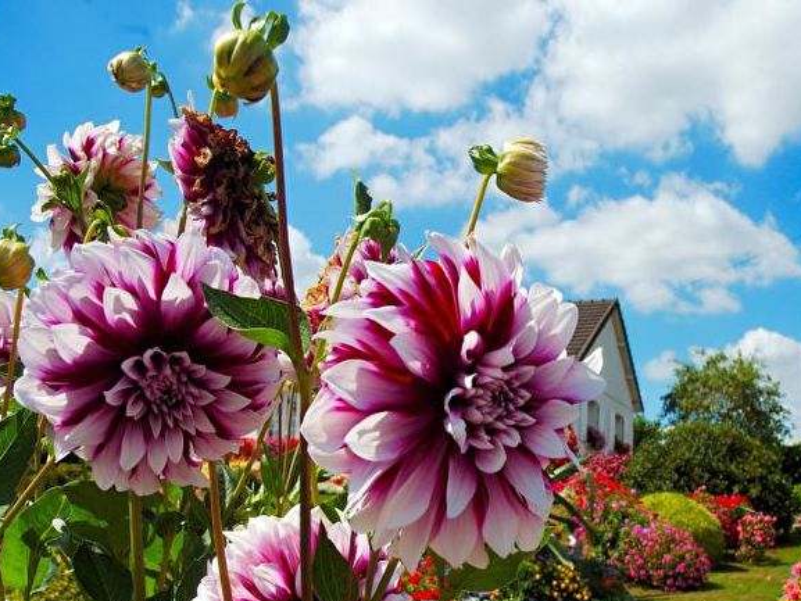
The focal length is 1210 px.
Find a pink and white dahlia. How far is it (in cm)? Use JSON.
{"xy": [449, 401], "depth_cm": 77.2}
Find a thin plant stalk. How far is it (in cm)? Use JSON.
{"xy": [303, 408], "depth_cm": 79.7}
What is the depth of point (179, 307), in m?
0.807
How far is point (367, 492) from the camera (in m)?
0.770
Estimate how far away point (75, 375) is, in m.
0.807
